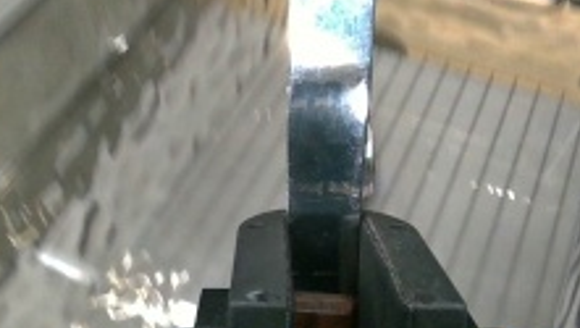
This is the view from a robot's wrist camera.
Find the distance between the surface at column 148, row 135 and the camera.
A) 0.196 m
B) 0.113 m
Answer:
A
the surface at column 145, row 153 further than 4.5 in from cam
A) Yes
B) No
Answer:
A
